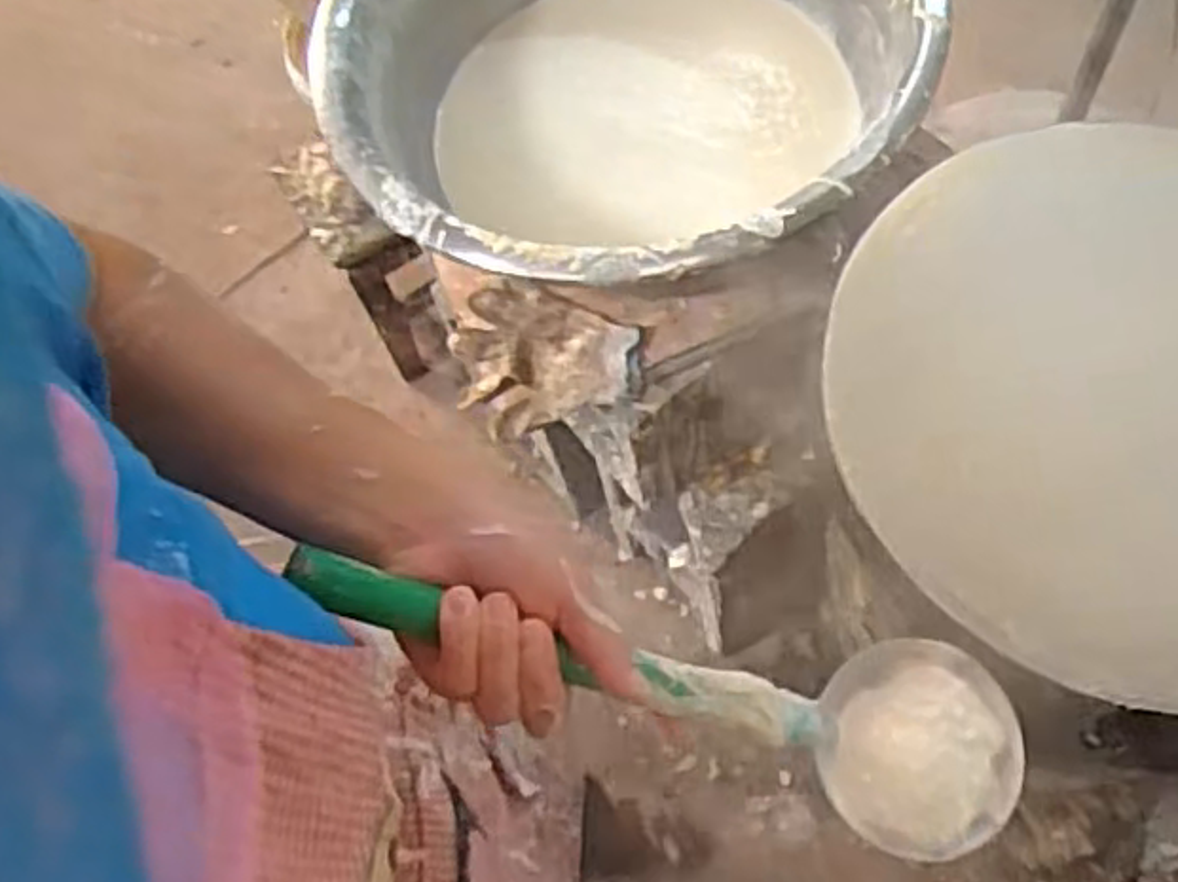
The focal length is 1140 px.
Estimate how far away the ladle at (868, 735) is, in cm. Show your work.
Edge pixels: (294, 551), (985, 846)
Physical size ≈ 31.7 cm
Size in pixels = √((985 - 294)² + (846 - 551)²) = 751 px
Depth = focal length × physical size / size in pixels = 1140 × 31.7 / 751 = 48.1 cm
